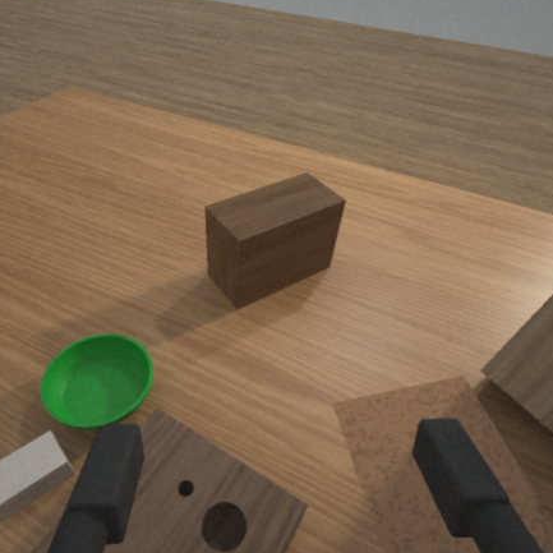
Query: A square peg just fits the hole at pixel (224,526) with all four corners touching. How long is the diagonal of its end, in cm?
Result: 1.7 centimeters
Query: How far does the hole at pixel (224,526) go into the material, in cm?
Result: 1.2 centimeters
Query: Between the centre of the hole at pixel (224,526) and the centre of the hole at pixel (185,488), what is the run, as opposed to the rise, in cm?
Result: 2.1 centimeters
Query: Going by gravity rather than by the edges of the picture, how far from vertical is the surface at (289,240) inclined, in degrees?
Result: 0°
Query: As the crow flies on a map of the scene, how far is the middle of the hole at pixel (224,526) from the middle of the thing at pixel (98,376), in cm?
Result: 9.2 centimeters
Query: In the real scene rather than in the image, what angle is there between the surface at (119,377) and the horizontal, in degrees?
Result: 0°
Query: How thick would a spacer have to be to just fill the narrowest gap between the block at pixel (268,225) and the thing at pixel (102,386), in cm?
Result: 6.4 centimeters
